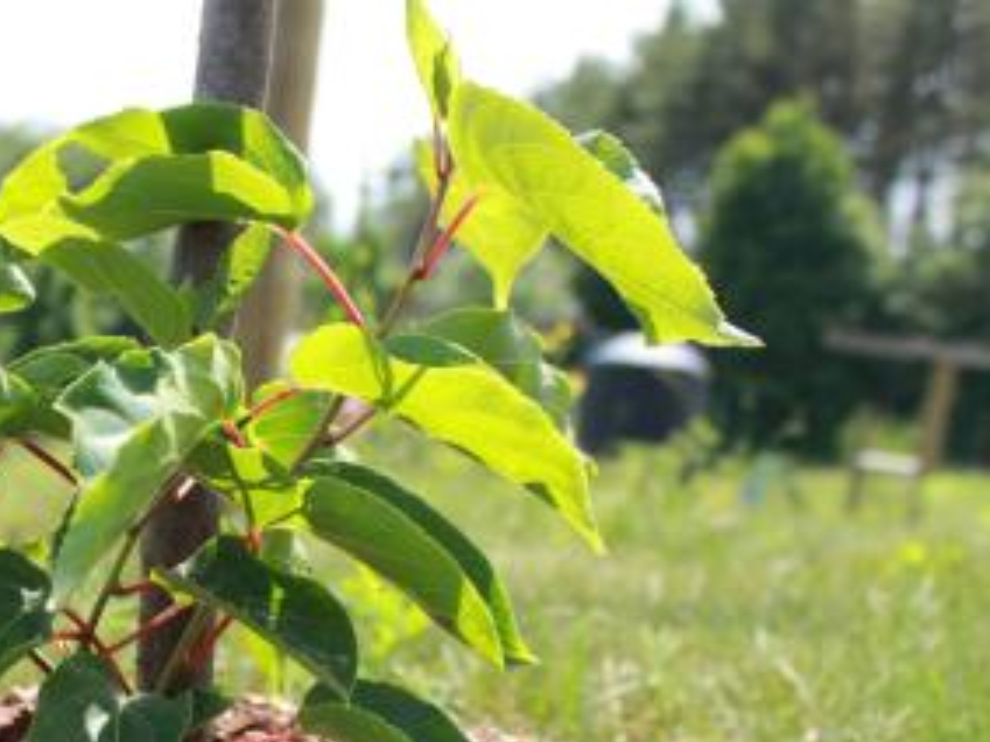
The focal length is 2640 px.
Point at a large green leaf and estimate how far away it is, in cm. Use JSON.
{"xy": [162, 173], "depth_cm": 94.8}
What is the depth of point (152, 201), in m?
0.96
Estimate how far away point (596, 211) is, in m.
0.93
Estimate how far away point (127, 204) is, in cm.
95.9
